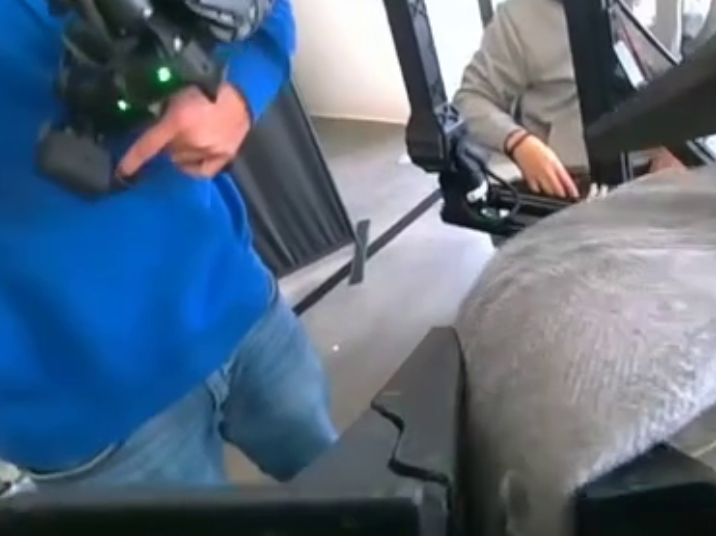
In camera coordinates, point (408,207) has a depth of 294 centimetres.
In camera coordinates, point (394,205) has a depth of 300 centimetres.
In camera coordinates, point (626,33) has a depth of 57 centimetres.
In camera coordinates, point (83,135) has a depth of 59 centimetres.
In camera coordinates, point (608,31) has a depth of 55 centimetres.
